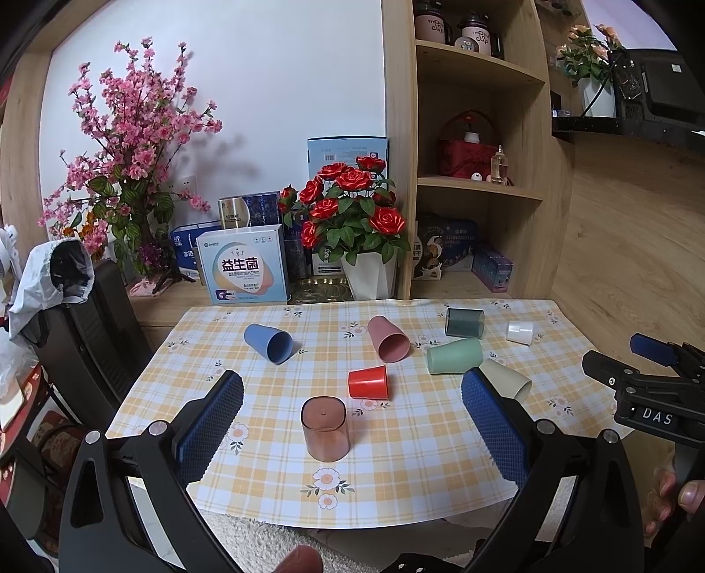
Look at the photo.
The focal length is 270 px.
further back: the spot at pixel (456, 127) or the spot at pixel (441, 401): the spot at pixel (456, 127)
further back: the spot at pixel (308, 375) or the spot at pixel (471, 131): the spot at pixel (471, 131)
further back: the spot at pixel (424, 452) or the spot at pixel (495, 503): the spot at pixel (424, 452)
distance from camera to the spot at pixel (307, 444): 0.35 metres
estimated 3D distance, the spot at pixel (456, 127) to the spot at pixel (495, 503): 1.02 metres
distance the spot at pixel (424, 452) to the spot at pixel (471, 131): 0.94 metres
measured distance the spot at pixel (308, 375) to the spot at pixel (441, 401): 0.26 metres
